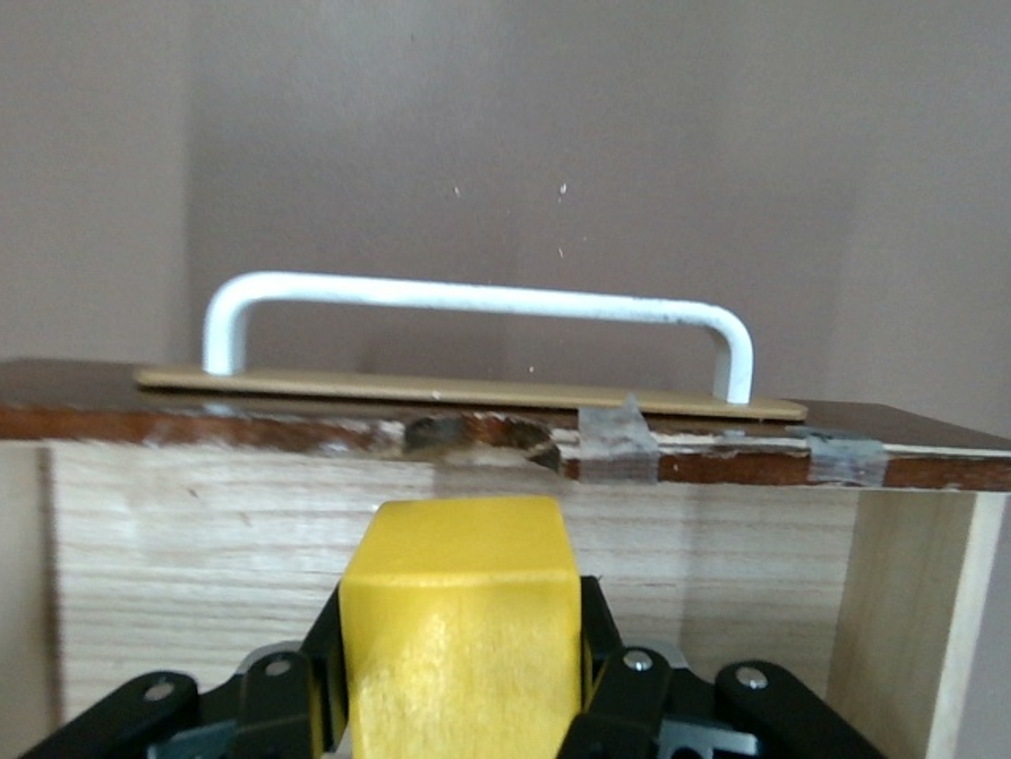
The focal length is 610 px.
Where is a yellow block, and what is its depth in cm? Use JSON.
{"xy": [458, 625], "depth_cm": 12.2}
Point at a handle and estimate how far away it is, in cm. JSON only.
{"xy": [474, 301], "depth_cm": 17.8}
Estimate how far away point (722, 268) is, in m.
0.333
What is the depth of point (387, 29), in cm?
29.7
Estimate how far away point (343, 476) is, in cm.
21.5
